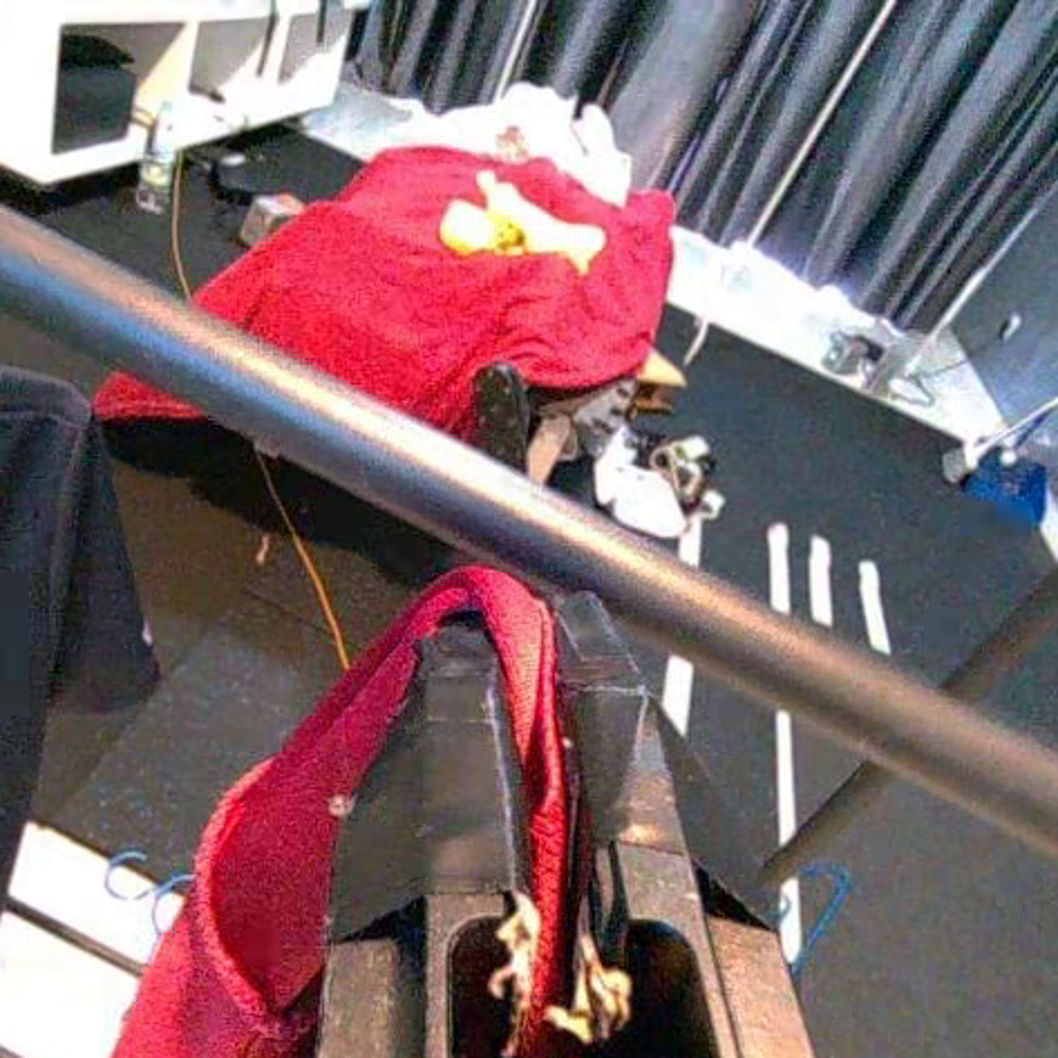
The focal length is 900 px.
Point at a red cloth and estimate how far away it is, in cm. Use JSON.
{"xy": [356, 289], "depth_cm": 124.8}
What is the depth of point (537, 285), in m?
1.26
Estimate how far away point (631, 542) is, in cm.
17.8
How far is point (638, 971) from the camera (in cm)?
6.3
